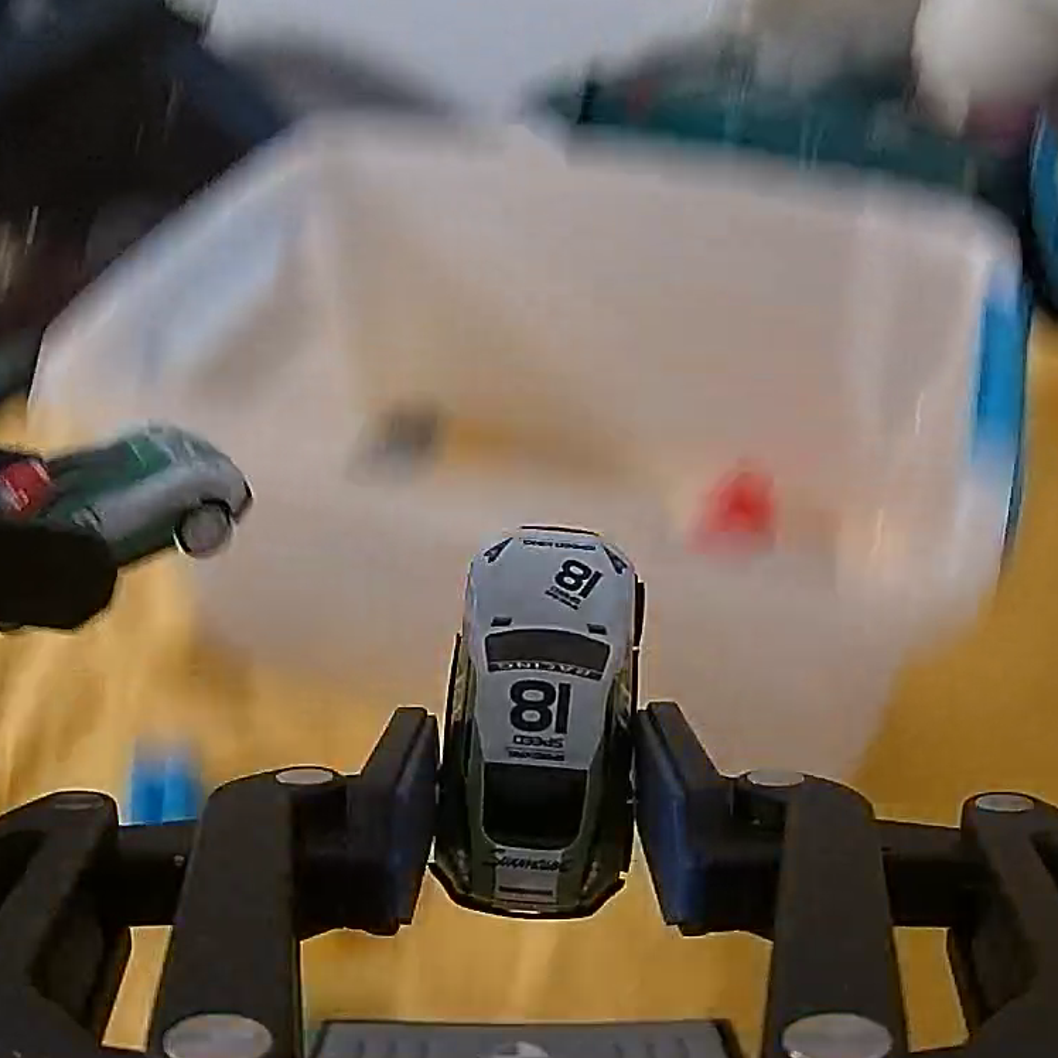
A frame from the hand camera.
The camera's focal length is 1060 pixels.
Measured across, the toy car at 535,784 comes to 1 inch.
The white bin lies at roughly 15 inches from the camera.
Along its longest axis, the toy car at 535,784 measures 2 inches.
